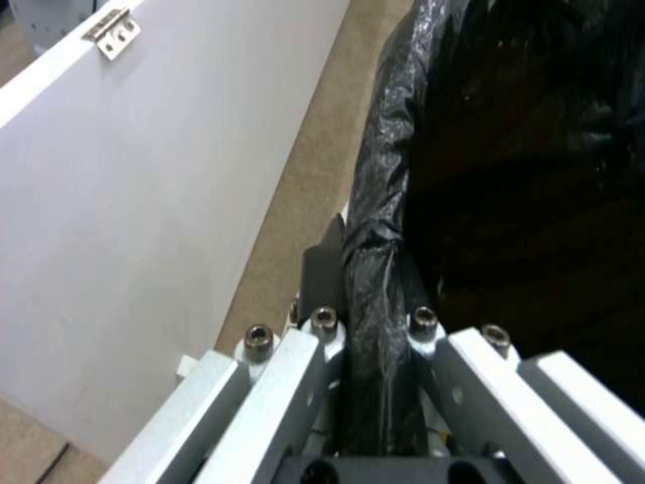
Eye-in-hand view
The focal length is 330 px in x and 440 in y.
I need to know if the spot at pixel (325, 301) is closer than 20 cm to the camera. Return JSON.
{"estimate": true}
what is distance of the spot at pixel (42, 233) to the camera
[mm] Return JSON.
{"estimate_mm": 251}
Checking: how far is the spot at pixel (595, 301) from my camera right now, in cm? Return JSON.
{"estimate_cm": 20.0}
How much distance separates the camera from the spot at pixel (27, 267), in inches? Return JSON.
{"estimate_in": 9.6}
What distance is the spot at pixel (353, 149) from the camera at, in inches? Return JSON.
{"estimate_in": 32.7}
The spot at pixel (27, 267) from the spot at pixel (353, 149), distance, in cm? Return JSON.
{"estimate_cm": 68.4}
